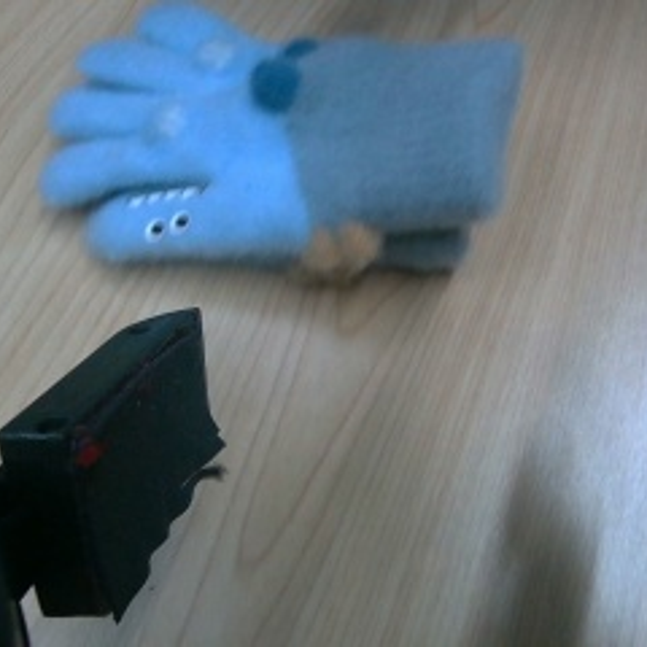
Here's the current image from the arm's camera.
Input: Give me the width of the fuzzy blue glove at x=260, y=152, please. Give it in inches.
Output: Something like 2.4 inches.
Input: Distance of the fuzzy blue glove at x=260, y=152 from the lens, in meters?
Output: That's 0.151 meters.
